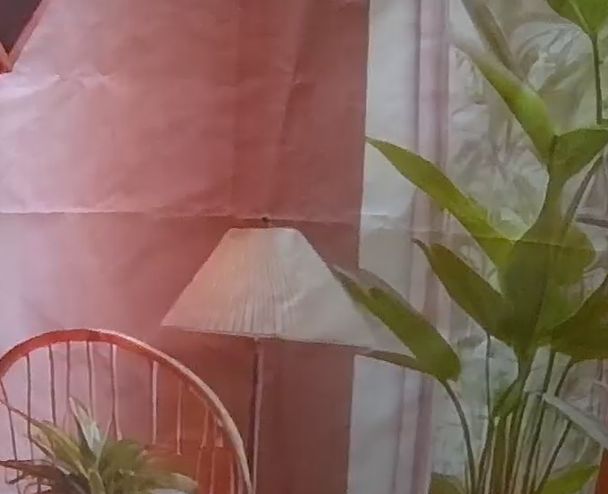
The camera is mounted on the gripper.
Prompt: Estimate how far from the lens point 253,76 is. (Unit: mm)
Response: Maybe 706 mm.

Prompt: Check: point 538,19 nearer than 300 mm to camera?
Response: no

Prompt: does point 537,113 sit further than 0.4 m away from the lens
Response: yes

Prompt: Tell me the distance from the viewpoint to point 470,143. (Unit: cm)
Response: Roughly 65.8 cm.

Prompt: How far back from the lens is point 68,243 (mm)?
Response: 772 mm or so.

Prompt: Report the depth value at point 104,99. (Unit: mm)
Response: 751 mm or so.

